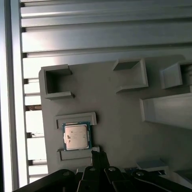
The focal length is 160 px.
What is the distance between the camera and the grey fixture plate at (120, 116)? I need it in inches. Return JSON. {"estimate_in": 9.0}
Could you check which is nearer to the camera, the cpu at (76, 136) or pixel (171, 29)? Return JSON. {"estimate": "cpu at (76, 136)"}
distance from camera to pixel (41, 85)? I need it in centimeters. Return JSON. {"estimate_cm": 22.5}
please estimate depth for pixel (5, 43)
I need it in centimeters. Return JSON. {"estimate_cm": 22.9}
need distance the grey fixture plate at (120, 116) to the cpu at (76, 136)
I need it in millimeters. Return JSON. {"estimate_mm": 68}
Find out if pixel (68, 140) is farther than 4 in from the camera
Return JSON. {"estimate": true}
